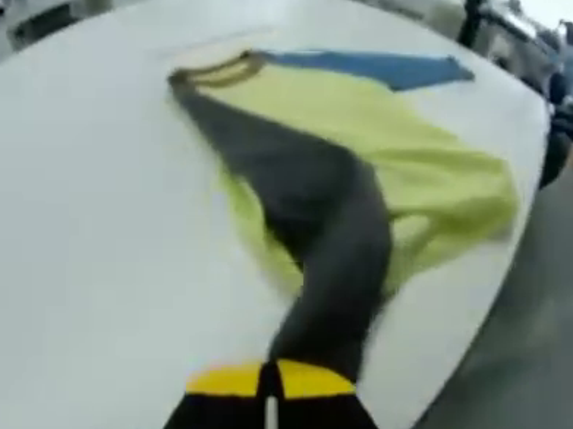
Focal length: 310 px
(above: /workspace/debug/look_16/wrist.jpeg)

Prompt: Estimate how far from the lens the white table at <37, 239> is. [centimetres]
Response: 22.1

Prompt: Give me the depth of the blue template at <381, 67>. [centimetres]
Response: 47.2

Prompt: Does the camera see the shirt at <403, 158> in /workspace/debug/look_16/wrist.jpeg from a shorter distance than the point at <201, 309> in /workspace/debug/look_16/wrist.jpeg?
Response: No.

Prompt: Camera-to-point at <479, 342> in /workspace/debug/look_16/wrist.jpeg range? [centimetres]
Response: 20.1

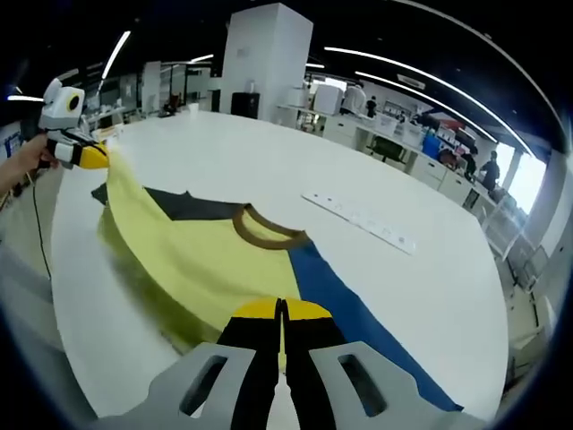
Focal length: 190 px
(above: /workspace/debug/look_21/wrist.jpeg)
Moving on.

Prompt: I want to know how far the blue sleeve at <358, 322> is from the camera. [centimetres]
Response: 21.1

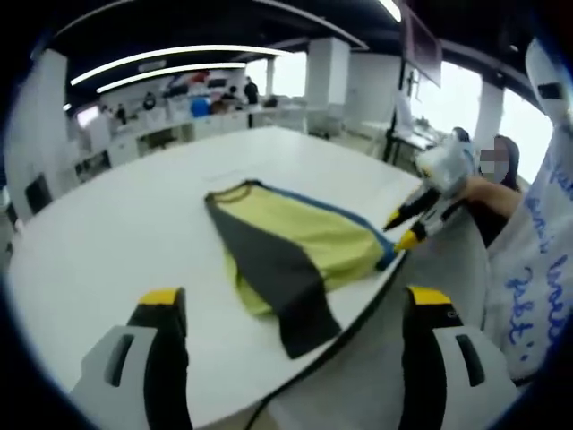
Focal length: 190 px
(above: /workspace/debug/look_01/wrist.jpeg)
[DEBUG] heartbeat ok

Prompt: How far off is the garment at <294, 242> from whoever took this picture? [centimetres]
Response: 36.5

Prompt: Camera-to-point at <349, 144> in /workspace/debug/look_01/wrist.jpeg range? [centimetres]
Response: 375.2

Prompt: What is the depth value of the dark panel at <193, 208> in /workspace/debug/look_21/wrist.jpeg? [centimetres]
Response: 34.7

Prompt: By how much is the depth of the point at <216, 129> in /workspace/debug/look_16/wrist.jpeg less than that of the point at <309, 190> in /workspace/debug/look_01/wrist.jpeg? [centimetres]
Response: 25.1

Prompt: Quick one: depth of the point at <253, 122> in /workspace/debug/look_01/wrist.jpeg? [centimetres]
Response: 357.2

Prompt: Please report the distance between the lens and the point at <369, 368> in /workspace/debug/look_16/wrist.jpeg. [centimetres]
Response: 18.5

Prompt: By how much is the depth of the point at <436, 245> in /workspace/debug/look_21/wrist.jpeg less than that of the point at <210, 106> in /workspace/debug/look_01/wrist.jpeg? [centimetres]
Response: 173.9

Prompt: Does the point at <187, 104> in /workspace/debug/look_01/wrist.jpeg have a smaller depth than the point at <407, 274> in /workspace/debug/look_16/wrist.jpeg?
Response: No.

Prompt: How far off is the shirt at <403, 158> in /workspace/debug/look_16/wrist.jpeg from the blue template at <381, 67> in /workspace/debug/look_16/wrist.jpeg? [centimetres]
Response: 26.9

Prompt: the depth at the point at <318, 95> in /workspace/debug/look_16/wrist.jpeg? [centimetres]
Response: 37.9

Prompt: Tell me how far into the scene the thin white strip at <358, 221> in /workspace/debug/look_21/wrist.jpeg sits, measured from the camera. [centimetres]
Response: 39.5

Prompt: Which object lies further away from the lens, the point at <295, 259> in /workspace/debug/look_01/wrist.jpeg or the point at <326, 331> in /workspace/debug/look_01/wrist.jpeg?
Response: point at <295, 259> in /workspace/debug/look_01/wrist.jpeg

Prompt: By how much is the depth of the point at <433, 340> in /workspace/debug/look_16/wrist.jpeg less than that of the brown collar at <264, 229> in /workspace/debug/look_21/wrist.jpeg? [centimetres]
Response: 13.4

